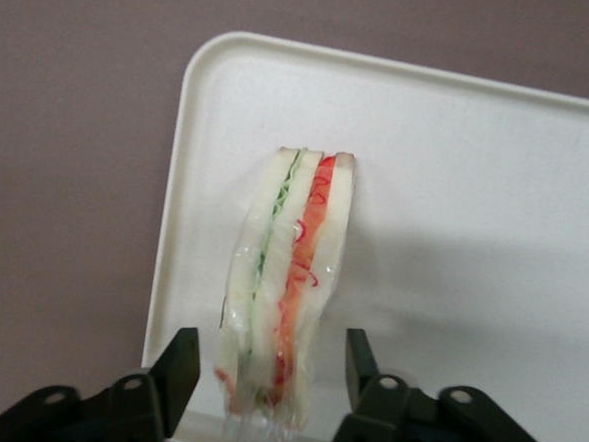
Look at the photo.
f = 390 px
1. Locate the cream-beige rectangular tray with one point.
(x=480, y=225)
2. Estimate the distance between the camera and the surface at (x=144, y=110).
0.245 m.
3. Does this frame include the wrapped triangular white-bread sandwich? Answer yes or no.
Yes.
